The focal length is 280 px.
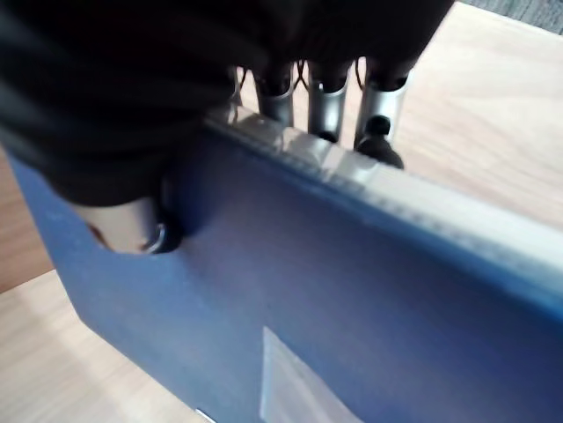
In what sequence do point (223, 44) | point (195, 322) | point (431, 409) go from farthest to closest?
point (195, 322)
point (431, 409)
point (223, 44)

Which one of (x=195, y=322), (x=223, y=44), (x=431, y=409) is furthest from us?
(x=195, y=322)

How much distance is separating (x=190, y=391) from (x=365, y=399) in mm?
112

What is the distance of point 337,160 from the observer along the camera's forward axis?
68mm

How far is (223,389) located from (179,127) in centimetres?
12.7

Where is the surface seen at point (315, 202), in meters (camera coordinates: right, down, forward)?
(0.011, -0.005, 0.065)

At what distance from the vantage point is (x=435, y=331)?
64 mm

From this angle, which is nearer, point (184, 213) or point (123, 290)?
point (184, 213)

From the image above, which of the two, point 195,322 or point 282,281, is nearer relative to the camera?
point 282,281

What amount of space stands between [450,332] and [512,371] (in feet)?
0.046

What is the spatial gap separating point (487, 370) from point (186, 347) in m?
0.118

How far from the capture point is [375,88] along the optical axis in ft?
0.318

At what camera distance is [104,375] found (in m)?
0.274

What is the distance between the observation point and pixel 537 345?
2.14 inches

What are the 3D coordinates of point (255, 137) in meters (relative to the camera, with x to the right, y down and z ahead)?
(-0.003, -0.022, 0.070)

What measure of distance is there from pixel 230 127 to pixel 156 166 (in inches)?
0.84

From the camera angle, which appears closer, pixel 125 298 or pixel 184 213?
pixel 184 213

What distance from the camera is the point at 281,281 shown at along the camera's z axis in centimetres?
8.2

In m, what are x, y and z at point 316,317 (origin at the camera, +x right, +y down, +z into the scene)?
(0.014, 0.027, 0.082)

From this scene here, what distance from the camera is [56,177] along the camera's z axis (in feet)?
0.203

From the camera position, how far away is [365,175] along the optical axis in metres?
0.065

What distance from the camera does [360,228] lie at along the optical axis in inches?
2.45

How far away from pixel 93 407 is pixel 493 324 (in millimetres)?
322
